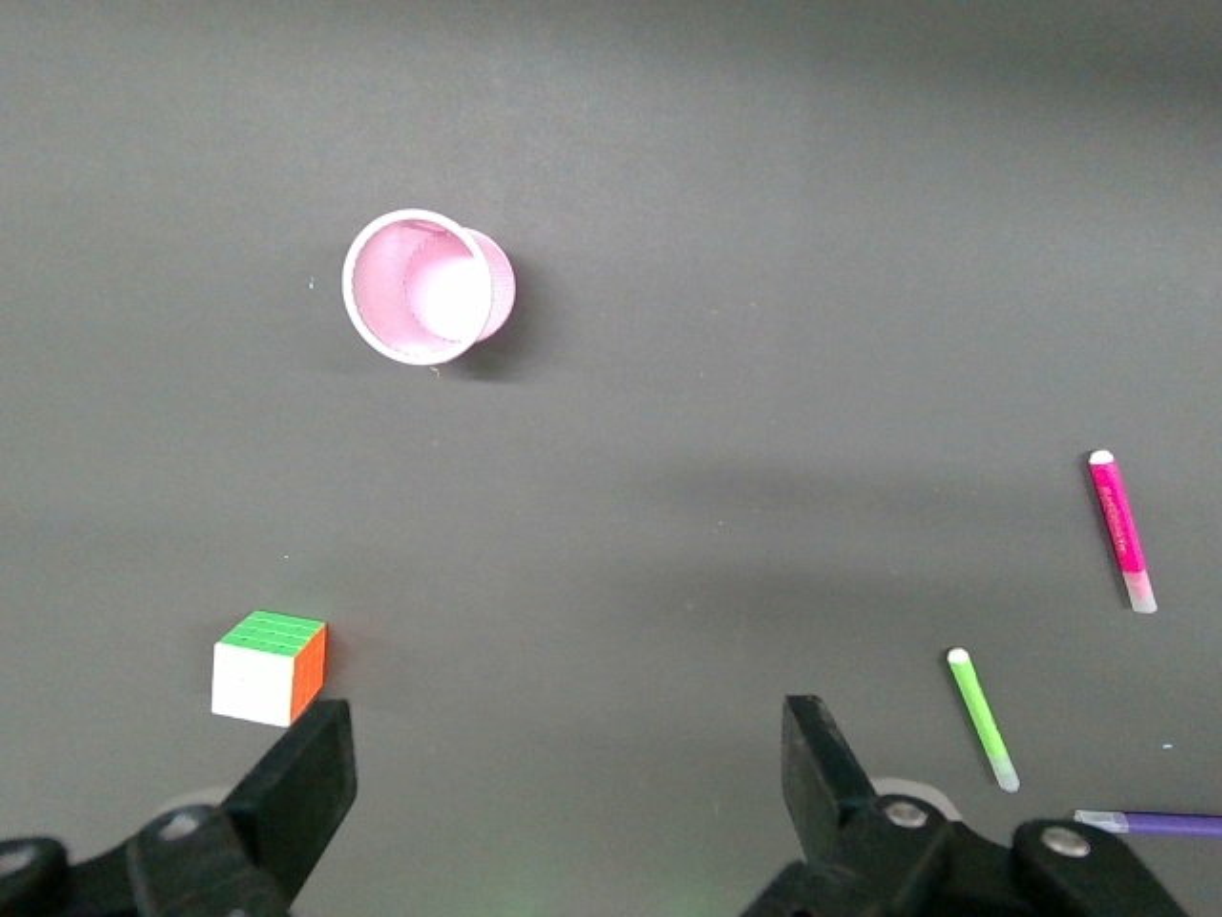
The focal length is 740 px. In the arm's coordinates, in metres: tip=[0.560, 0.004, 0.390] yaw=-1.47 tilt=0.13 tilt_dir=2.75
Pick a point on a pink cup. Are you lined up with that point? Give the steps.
Pink cup: at (426, 281)
Going straight down, the gripper lands at: (636, 440)
Gap right in the picture ≈ -0.146 m
Gap up in the picture ≈ 0.117 m
Picture right, in the arm's axes = (cos(yaw), sin(yaw)) = (cos(-1.47), sin(-1.47)) = (0.101, -0.995)
Picture up, in the arm's axes = (-sin(yaw), cos(yaw)) = (0.995, 0.101)
Move = gap right × picture right + gap up × picture up = -0.146 × (0.101, -0.995) + 0.117 × (0.995, 0.101) = (0.102, 0.157) m
Target = tip + move = (0.560, 0.004) + (0.102, 0.157) = (0.662, 0.161) m
Distance to move = √(0.102² + 0.157²) = 0.187 m
Lined up (within 0.02 m)? 0.187 ≥ 0.02, so no
